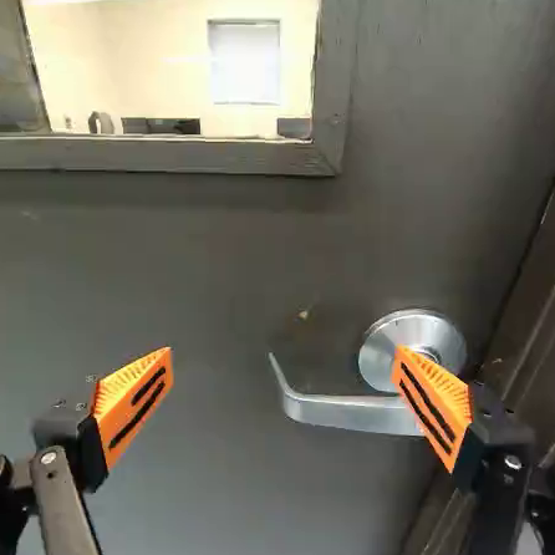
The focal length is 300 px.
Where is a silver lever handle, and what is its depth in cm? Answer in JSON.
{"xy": [307, 357], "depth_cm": 27.3}
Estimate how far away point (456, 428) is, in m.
0.121
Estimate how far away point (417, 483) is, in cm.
34.1
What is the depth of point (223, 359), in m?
0.285
